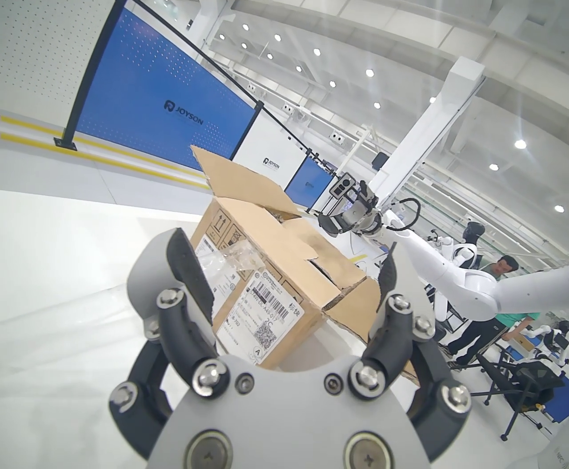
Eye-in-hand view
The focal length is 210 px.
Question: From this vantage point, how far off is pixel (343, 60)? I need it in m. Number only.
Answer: 5.27

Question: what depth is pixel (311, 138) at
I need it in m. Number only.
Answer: 6.46

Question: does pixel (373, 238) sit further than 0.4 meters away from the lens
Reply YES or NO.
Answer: YES

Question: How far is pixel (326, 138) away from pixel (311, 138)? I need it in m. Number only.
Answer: 0.44

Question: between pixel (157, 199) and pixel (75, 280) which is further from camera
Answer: pixel (157, 199)

